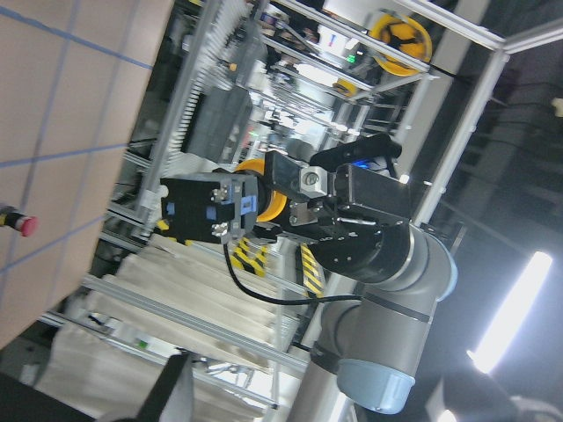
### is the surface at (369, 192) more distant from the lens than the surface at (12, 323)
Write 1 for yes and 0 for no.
0

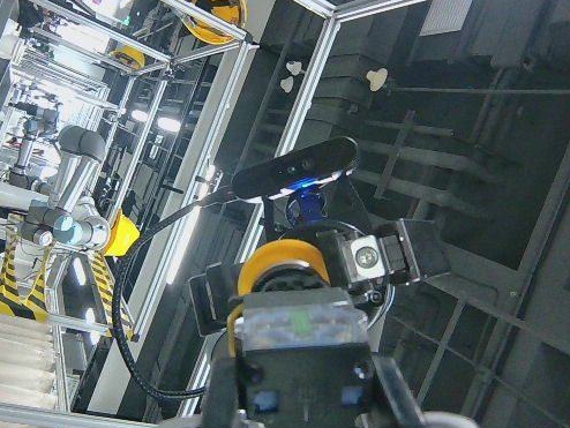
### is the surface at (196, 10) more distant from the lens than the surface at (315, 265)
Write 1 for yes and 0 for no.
1

